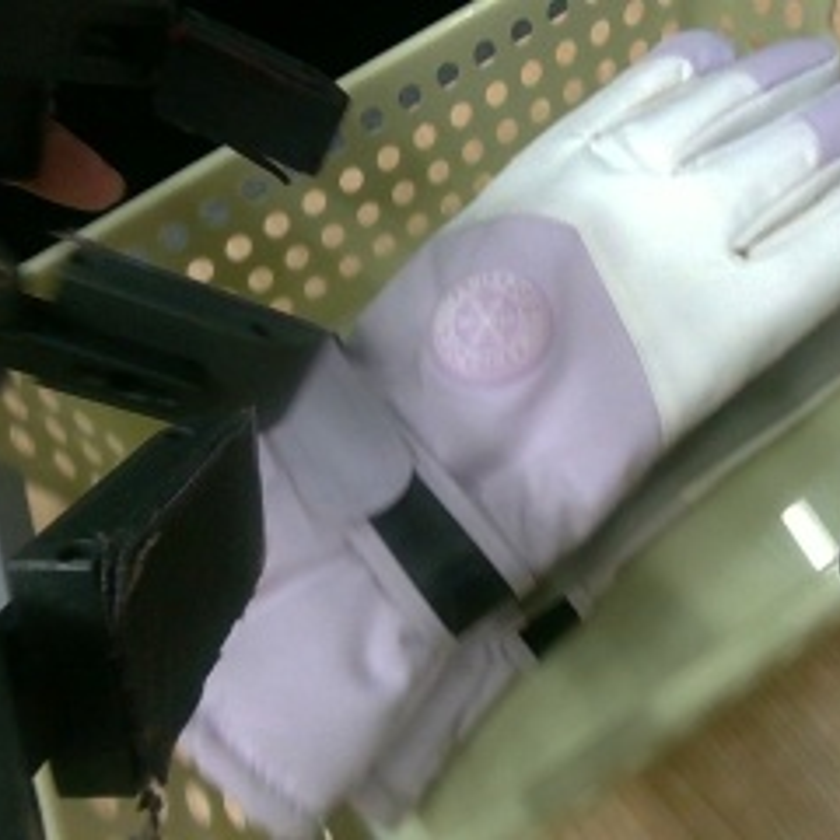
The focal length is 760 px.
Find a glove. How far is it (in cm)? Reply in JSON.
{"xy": [705, 208], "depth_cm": 18.5}
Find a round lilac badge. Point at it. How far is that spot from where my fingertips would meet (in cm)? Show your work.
Where the fingertips would meet: at (537, 477), depth ≈ 11.2 cm
Round lilac badge: at (491, 320), depth ≈ 18.2 cm
Ahead = object depth - fingertip depth = 18.2 - 11.2 = 7.0 cm
Right of the fingertips ≈ -0.5 cm
Down from the fingertips ≈ -3.2 cm
Straight-line distance = sqrt(ahead^2 + right^2 + down^2) = sqrt(7.0^2 + (-0.5)^2 + (-3.2)^2) = 7.7 cm
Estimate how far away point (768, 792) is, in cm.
18.1
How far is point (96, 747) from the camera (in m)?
0.060
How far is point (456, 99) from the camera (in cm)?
26.3
